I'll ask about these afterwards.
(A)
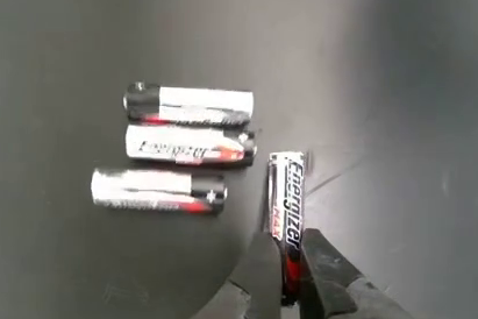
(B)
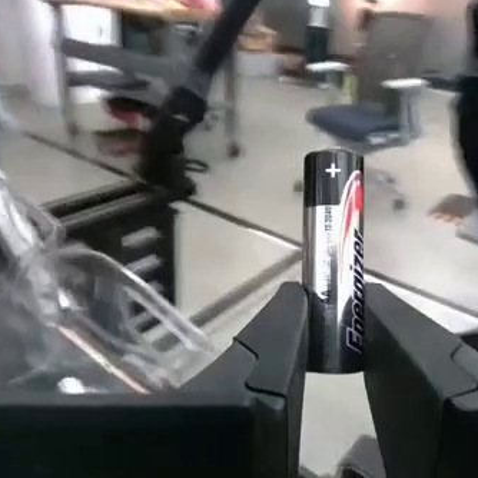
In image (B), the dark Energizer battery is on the right.
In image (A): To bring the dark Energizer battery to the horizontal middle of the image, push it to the right.
